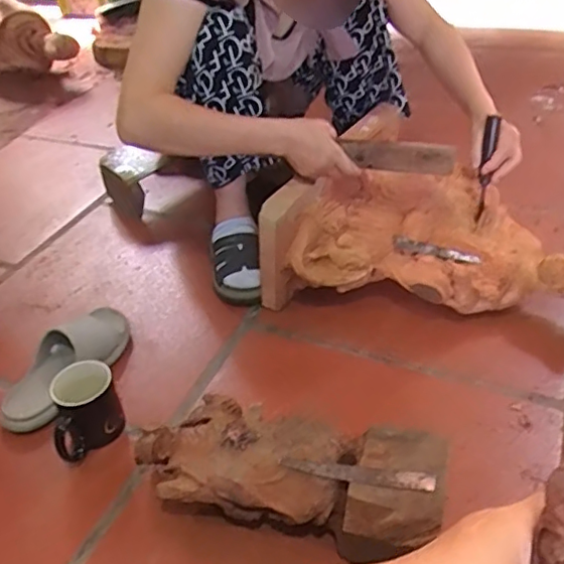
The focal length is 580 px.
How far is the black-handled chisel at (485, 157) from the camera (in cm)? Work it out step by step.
Opposite edges: (494, 115), (477, 222)
Real size ≈ 17.6 cm
Apparent size = √((494 - 477)² + (222 - 115)²) = 108 px
Depth = focal length × real size / apparent size = 580 × 17.6 / 108 = 94.5 cm
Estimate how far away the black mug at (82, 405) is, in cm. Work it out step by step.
Opposite edges: (80, 360), (80, 460)
Real size ≈ 14.0 cm
Apparent size = 460 - 360 = 100 px
Depth = focal length × real size / apparent size = 580 × 14.0 / 100 = 81.2 cm
